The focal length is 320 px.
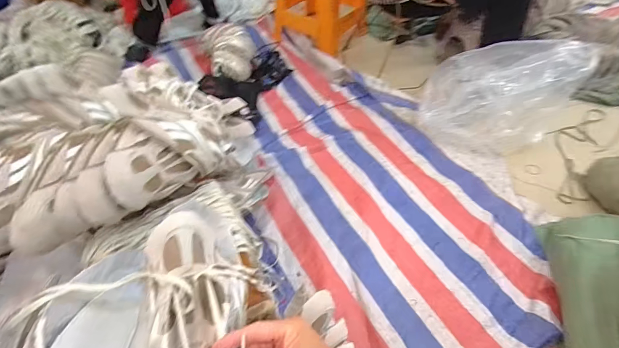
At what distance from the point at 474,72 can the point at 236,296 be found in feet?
3.601

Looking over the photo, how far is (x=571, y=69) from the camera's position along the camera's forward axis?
902mm

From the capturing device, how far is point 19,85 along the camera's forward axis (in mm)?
596

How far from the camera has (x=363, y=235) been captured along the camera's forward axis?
92.1 centimetres

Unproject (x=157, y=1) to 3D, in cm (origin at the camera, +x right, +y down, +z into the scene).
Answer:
(-61.6, -70.1, 129.3)

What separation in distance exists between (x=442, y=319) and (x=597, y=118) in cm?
109.9

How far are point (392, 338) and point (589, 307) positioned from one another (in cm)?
41.5

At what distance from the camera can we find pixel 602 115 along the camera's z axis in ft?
4.151

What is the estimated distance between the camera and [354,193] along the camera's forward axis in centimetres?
102.7

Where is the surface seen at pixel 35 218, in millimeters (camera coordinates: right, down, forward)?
(-416, 67, 484)

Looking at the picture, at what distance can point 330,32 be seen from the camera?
1467 mm

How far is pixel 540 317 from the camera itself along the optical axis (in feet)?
2.525

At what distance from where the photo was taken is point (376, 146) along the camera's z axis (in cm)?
114.5

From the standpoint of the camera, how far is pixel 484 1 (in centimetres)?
122.7

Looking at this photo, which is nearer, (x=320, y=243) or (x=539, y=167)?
(x=320, y=243)

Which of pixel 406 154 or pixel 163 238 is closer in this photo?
pixel 163 238

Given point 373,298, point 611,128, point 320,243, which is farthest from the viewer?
point 611,128

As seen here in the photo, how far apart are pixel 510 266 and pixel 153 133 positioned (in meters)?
0.925

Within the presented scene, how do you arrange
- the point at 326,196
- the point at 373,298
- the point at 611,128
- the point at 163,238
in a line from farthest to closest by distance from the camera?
the point at 611,128 > the point at 326,196 > the point at 373,298 > the point at 163,238

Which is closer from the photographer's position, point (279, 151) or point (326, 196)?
point (326, 196)

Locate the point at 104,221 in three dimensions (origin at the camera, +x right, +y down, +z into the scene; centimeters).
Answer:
(-32.3, 7.5, 50.2)

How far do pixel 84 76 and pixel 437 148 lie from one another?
134.5 cm

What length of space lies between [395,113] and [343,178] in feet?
1.225
